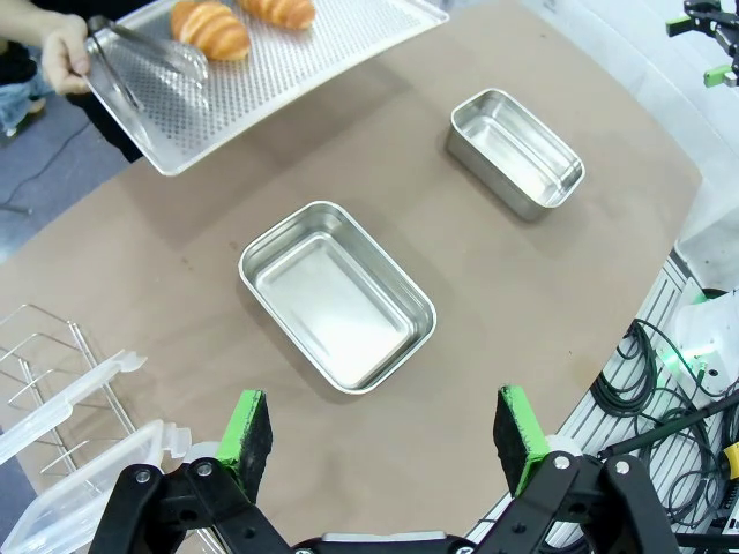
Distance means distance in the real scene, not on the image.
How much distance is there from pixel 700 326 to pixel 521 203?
18.61 inches

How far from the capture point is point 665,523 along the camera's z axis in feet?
0.206

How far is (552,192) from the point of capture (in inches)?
21.94

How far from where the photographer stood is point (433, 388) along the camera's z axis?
17.03 inches

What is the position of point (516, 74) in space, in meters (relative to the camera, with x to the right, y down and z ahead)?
(0.260, -0.359, 0.650)

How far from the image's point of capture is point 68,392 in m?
0.233

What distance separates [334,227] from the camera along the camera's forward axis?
0.461m

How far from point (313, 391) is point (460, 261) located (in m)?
0.228

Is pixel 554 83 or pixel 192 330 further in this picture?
pixel 554 83

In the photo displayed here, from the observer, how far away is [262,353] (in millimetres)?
419

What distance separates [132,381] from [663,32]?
66.30 inches

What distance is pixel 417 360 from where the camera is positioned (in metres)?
0.441

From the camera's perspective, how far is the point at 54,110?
1509mm

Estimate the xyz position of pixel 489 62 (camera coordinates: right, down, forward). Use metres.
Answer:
(0.209, -0.376, 0.648)

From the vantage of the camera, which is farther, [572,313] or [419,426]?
[572,313]

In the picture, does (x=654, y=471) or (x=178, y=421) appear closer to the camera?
(x=178, y=421)

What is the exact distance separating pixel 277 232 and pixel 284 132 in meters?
0.179

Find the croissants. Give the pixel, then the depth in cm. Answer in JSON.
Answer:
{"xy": [210, 28], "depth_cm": 34.1}
